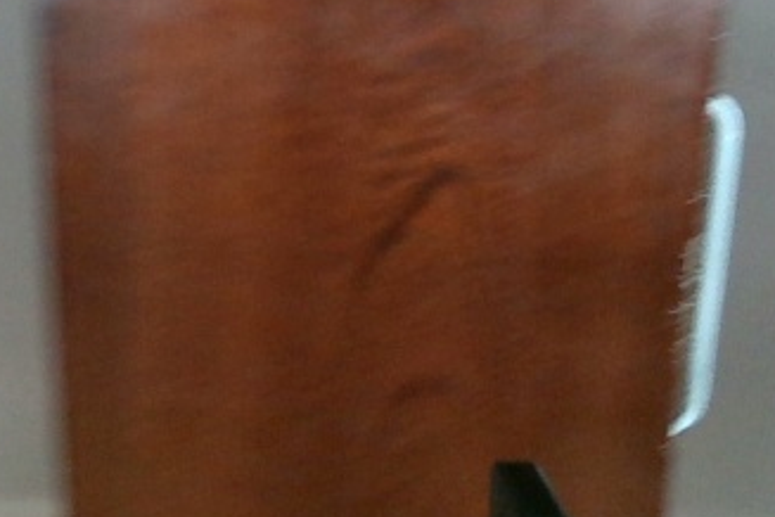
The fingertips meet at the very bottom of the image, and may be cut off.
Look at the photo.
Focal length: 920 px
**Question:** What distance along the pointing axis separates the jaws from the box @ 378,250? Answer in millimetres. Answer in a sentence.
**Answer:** The along-axis distance from the fingertips to the box @ 378,250 works out to 199 millimetres.

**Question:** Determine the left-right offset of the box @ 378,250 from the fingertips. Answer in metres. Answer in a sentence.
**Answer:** Measured left/right from the fingertips, the box @ 378,250 sits 0.049 metres to the right.

